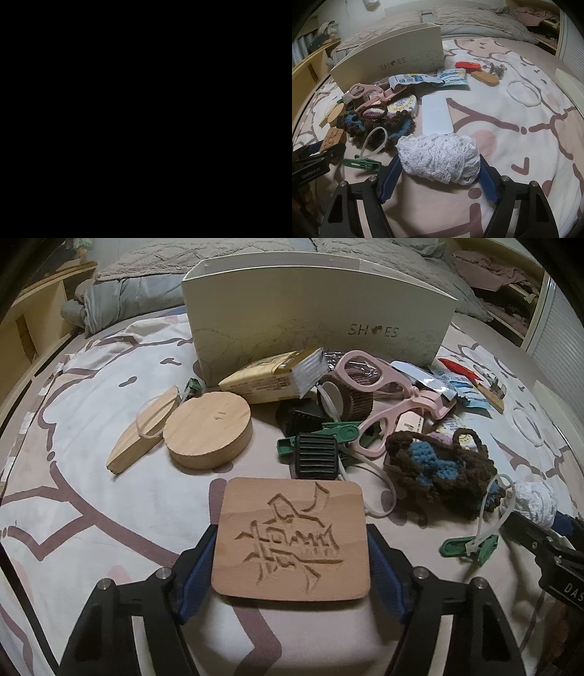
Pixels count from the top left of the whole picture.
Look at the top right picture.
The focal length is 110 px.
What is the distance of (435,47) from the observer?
20.9 centimetres

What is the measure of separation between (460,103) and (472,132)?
5.6 centimetres

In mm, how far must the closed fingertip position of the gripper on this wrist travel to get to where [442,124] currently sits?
42

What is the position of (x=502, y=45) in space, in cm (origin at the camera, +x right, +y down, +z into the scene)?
(29.3, -37.1, 36.2)

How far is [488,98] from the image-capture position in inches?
6.80

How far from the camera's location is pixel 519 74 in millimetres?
219

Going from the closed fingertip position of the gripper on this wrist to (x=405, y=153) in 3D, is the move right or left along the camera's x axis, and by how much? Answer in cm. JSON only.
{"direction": "left", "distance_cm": 3.1}

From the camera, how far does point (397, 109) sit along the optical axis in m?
0.16

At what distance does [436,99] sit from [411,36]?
0.503ft

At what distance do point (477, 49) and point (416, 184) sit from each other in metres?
0.47

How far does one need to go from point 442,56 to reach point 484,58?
0.15m

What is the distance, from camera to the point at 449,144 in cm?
9.2

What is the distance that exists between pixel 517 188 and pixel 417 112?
0.515ft

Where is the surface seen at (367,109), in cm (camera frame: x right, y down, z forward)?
(-10.1, -2.3, 13.5)

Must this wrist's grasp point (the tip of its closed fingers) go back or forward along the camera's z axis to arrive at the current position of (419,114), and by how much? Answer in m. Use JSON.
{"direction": "forward", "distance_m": 0.036}

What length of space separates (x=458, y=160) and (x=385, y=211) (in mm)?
96

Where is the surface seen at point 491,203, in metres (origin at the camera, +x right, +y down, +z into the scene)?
(0.051, 0.075, 0.081)

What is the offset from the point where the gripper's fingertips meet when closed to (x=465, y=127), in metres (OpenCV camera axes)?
(0.032, -0.034, 0.013)

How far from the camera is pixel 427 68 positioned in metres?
0.25

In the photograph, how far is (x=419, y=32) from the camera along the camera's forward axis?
0.17 m

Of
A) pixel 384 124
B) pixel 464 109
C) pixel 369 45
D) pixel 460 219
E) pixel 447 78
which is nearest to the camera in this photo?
pixel 460 219

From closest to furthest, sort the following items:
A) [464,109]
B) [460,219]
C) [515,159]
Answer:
[460,219] → [515,159] → [464,109]

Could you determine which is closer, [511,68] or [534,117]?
[534,117]

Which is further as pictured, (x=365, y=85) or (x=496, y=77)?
(x=496, y=77)

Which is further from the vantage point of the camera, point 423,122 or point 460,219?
point 423,122

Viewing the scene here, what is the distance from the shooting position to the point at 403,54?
205 millimetres

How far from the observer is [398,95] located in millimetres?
175
